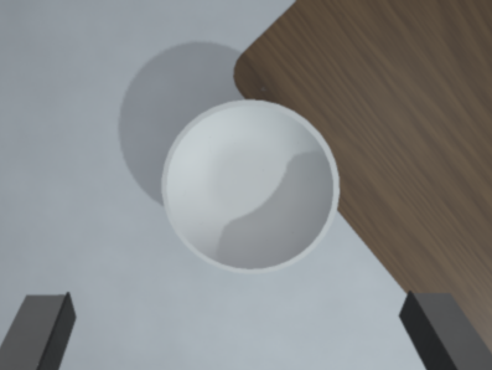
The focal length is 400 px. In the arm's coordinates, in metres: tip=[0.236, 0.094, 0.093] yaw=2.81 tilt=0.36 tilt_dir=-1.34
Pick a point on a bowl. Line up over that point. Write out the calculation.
Bowl: pixel (250, 186)
Spot straight below the gripper: (265, 191)
Error right in the image ≈ -0.009 m
Error up in the image ≈ 0.002 m
Image right, in the arm's axes = (cos(yaw), sin(yaw)) = (cos(2.81), sin(2.81)) = (-0.946, 0.326)
Image up, in the arm's axes = (-sin(yaw), cos(yaw)) = (-0.326, -0.946)
Move = error right × image right + error up × image up = -0.009 × (-0.946, 0.326) + 0.002 × (-0.326, -0.946) = (0.008, -0.005) m
Target = tip + move = (0.236, 0.094) + (0.008, -0.005) = (0.244, 0.089) m
Distance to move = √(0.008² + (-0.005)²) = 0.009 m
Already lined up (within 0.02 m)? 0.009 < 0.02, so yes
